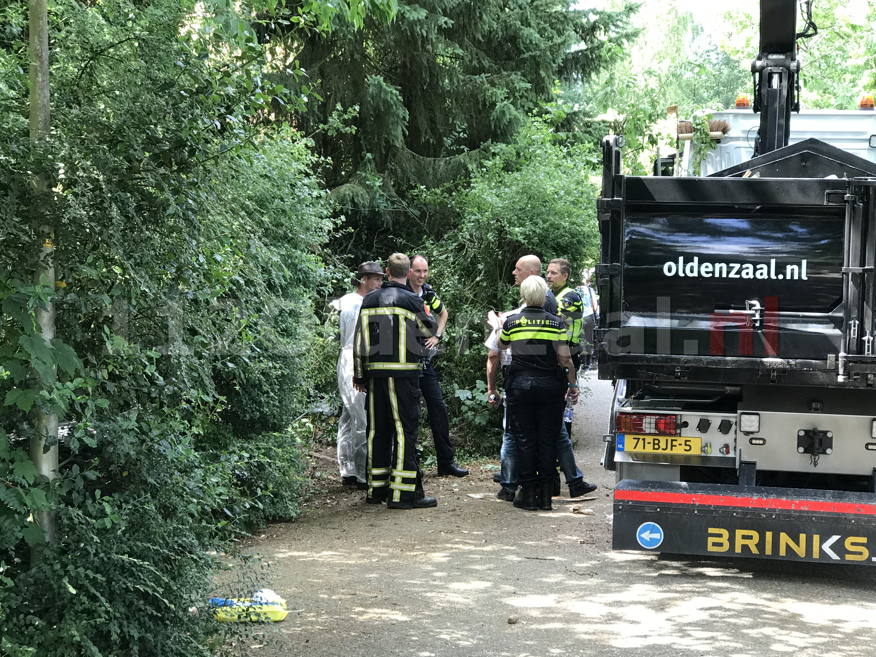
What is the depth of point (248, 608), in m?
4.211
